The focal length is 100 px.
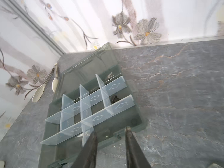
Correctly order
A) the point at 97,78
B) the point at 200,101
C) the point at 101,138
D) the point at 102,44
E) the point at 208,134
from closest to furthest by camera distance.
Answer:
the point at 208,134, the point at 200,101, the point at 101,138, the point at 97,78, the point at 102,44

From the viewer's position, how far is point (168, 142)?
0.220m

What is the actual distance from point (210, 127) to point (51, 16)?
0.702m

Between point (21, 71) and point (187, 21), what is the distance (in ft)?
2.602

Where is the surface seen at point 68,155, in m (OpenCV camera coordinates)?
(-0.125, 0.194, 0.299)

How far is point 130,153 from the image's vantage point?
0.244 ft

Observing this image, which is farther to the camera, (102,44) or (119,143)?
(102,44)

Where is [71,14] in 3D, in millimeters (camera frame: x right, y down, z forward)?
(-182, -293, 442)

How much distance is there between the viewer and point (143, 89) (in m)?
0.302

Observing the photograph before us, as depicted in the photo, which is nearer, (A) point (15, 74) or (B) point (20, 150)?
(B) point (20, 150)

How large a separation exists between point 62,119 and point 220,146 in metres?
0.362

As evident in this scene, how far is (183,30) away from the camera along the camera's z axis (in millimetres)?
329

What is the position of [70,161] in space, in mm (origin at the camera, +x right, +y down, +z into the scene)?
(-110, 188, 271)

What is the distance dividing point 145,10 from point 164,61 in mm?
171

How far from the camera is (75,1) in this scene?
1.263 ft

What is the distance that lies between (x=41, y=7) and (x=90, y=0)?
0.284m

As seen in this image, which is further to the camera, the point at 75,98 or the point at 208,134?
the point at 75,98

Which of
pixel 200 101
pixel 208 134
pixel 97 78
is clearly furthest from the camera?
pixel 97 78

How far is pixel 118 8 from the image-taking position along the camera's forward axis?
351mm

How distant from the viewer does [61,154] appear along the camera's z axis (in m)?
0.311

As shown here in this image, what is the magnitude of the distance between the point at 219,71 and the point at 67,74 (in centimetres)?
54.8

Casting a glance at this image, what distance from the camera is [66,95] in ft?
1.215

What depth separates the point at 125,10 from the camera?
1.135 feet
